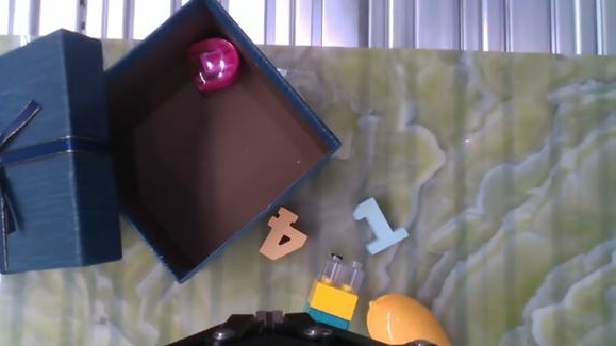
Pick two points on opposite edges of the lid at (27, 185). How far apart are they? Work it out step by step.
Physical size ≈ 14.7 cm
Endpoints: (14, 50), (35, 269)
Size in pixels = sqrt((35 - 14)^2 + (269 - 50)^2) = 220 px
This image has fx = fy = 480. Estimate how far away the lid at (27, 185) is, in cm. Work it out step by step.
Distance from the camera = focal length * physical size / size in pixels = 480 * 14.7 / 220 = 32.1 cm
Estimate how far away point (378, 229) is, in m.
0.378
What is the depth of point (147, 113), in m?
0.396
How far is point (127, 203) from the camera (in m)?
0.386
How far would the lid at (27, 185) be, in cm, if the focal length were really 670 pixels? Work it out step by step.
Distance from the camera = focal length * physical size / size in pixels = 670 * 14.7 / 220 = 44.8 cm
